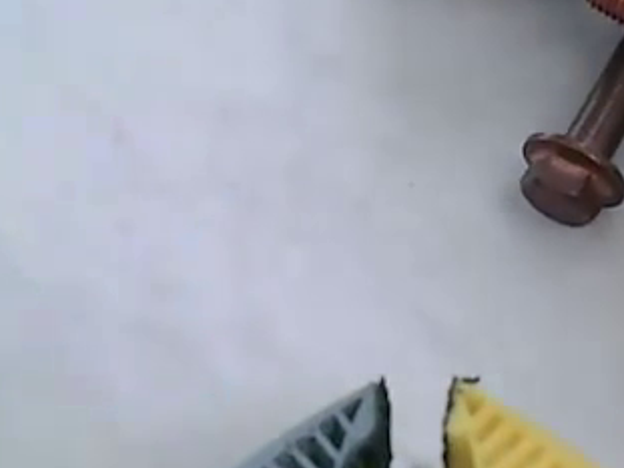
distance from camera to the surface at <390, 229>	18.1 centimetres
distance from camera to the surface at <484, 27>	19.0 centimetres
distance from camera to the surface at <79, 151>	21.7 centimetres
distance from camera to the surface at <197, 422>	18.2 centimetres
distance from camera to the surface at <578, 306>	16.1 centimetres
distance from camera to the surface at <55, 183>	21.6 centimetres
